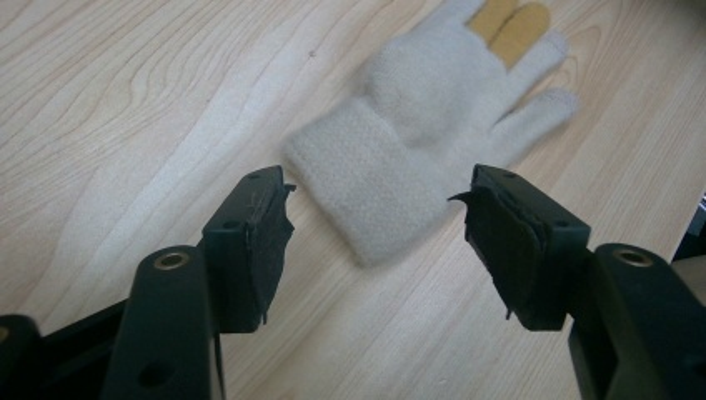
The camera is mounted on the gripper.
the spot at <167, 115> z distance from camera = 17.8 cm
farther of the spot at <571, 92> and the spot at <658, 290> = the spot at <571, 92>
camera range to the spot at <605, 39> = 24.8 cm
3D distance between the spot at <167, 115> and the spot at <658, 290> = 19.4 cm
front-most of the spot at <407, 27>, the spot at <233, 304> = the spot at <233, 304>
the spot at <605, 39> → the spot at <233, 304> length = 29.5 cm
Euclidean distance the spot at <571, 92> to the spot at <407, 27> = 11.3 cm
